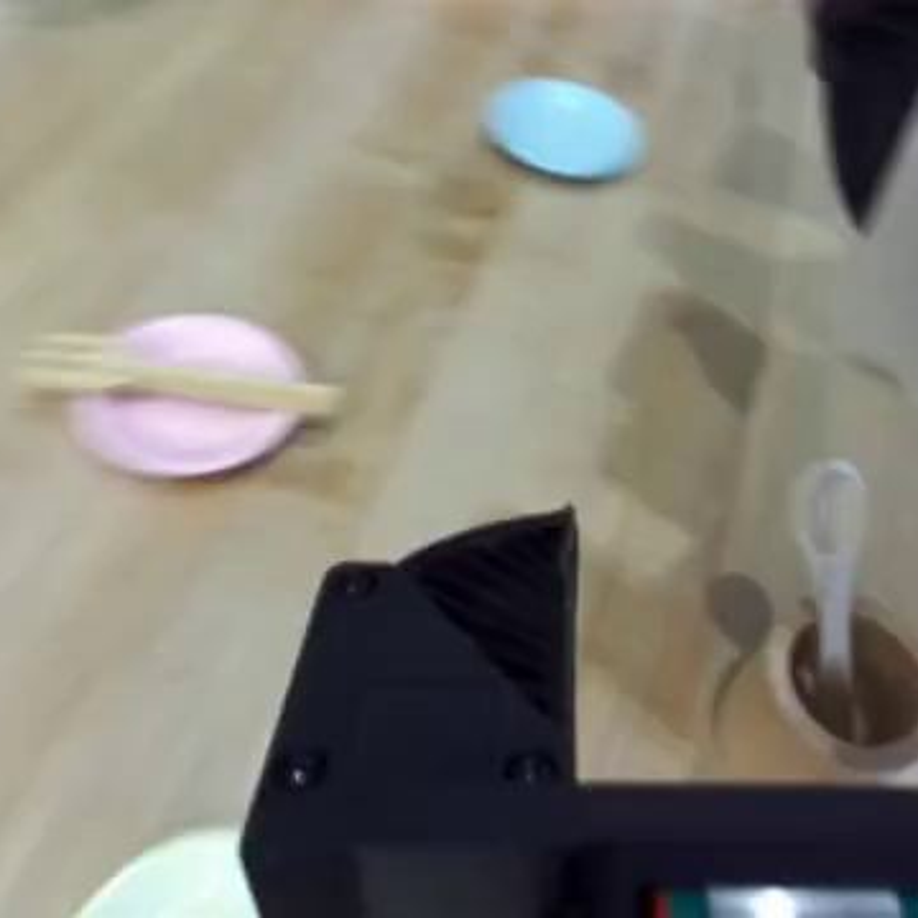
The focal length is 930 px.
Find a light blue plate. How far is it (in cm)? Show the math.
Position in the image: (559, 126)
Edge pixels: (480, 113), (642, 146)
Apparent span = √((642 − 480)² + (146 − 113)²) = 165 px
Actual span ≈ 9.0 cm
Depth = focal length × actual span / apparent span = 930 × 9.0 / 165 = 50.7 cm
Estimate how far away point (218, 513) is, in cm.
34.4
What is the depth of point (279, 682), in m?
0.313
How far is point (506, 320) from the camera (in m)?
0.425
